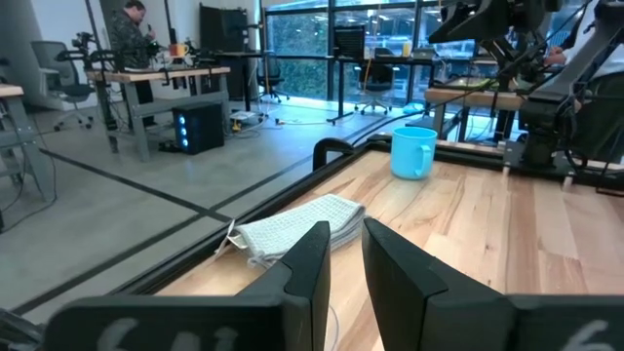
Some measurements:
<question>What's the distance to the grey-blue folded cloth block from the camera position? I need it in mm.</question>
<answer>424</answer>
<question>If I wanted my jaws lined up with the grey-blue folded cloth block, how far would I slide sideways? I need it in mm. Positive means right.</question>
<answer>-42</answer>
